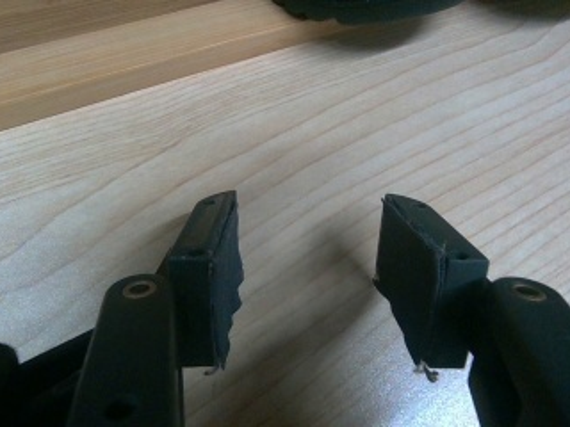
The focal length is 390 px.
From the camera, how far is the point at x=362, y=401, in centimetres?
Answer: approximately 9.8 centimetres
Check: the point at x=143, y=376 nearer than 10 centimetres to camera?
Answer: yes
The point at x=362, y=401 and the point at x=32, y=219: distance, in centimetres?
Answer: approximately 10.2 centimetres
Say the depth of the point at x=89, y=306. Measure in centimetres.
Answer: approximately 9.9 centimetres
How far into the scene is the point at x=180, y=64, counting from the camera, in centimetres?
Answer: approximately 13.2 centimetres
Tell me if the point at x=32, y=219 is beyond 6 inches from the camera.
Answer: no
